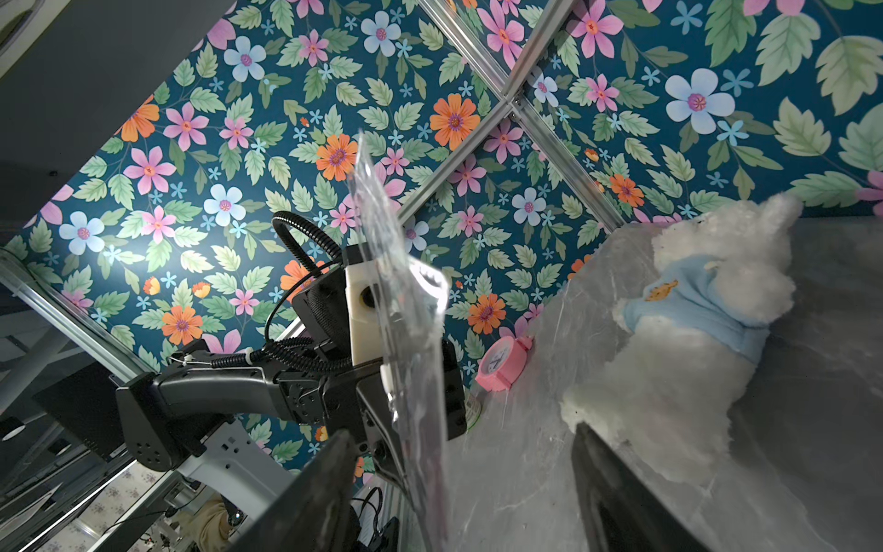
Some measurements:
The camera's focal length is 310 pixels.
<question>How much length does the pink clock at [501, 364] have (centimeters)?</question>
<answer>13.2 centimeters</answer>
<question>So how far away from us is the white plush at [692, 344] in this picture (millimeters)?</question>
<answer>277 millimeters</answer>
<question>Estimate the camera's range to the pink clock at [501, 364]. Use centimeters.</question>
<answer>61.5 centimeters</answer>
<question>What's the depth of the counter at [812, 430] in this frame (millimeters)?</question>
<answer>243 millimeters</answer>
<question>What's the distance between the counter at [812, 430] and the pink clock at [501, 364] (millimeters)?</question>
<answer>421 millimeters</answer>
